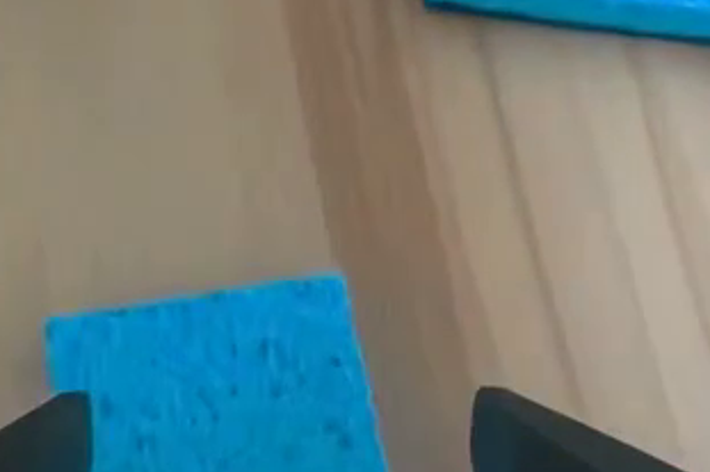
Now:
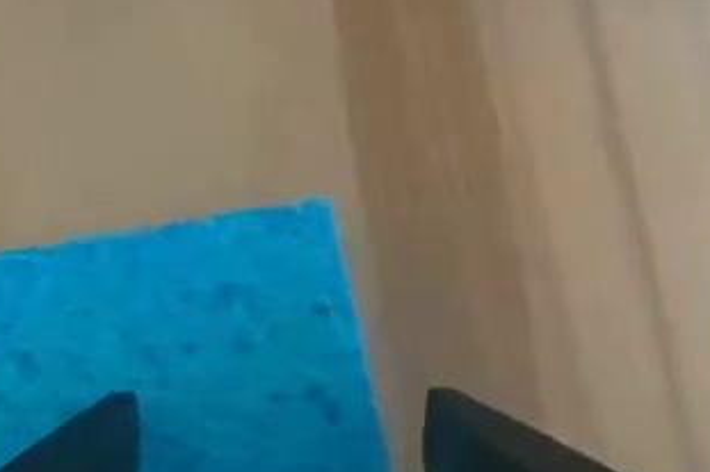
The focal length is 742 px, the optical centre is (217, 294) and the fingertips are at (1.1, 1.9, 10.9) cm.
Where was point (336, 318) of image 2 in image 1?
[348, 368]
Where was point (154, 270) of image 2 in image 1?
[205, 329]
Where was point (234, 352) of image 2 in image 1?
[270, 394]
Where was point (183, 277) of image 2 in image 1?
[228, 334]
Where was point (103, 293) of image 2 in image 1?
[165, 346]
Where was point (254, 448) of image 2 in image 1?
[288, 469]
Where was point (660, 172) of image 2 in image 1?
[556, 228]
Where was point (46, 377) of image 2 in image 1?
[121, 414]
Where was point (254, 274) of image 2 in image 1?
[284, 333]
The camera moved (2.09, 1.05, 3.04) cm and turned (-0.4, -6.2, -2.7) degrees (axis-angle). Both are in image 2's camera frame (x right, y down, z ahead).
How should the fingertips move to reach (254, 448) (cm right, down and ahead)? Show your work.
Match in image 1: (288, 469)
Lens distortion: small
Corrected for the turn = (288, 469) rotated by (0.4, 6.2, 2.7) degrees = (362, 471)
Disparity in x = 362 - 254 = 108 px
Pixels from centre = 362 - 217 = 145 px
Depth = (focal length · move right - pixels from centre · move ahead) / disparity = (742 · 2.09 - 145 · 3.04) / 108 = (1550.78 - 440.8) / 108 = 1109.98 / 108 = 10.3 cm
Right of the camera = (x - centre x) · depth / focal length = (254 - 217) · 10.3 / 742 = 0.5 cm
Down from the camera = (y - centre y) · depth / focal length = (448 - 294) · 10.3 / 742 = 2.1 cm
Offset = (right, down, depth) - fingertips = (0.5, 2.1, 10.3) - (1.1, 1.9, 10.9) = (-0.6, 0.2, -0.6) cm
Is that point where the fingertips would close? yes
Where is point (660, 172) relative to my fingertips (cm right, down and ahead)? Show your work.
Match in image 1: (556, 228)
Lens distortion: small
Corrected for the turn = (556, 228) rotated by (0.4, 6.2, 2.7) degrees = (662, 238)
Disparity in y = 238 - 172 = 66 px
Pixels from centre = 238 - 294 = -56 px
Depth = (focal length · move down - pixels from centre · move ahead) / disparity = (742 · 1.05 - (-56) · 3.04) / 66 = (779.1 - (-170.24)) / 66 = 949.34 / 66 = 14.4 cm
Right of the camera = (x - centre x) · depth / focal length = (660 - 217) · 14.4 / 742 = 8.6 cm
Down from the camera = (y - centre y) · depth / focal length = (172 - 294) · 14.4 / 742 = -2.4 cm
Offset = (right, down, depth) - fingertips = (8.6, -2.4, 14.4) - (1.1, 1.9, 10.9) = (7.5, -4.3, 3.5) cm
Is that point where the fingertips would close? no
